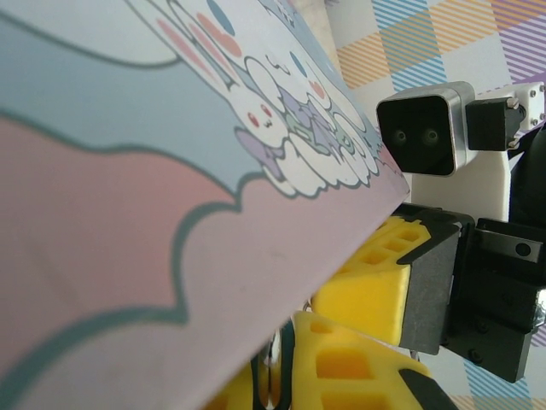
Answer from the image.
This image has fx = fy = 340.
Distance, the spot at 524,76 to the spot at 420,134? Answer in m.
0.537
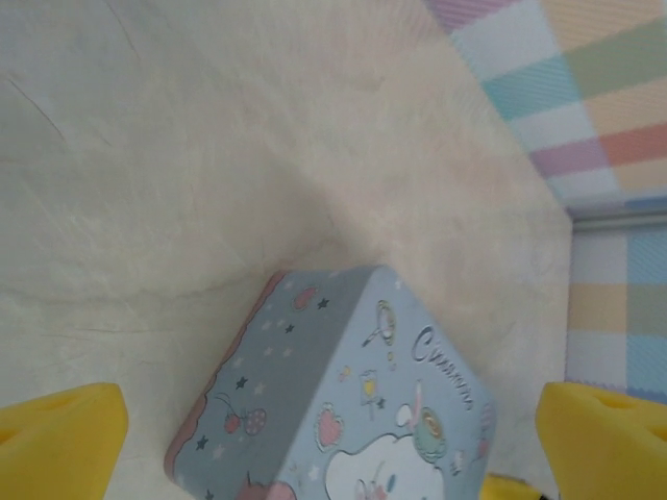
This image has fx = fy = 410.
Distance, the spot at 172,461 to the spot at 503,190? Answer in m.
0.470
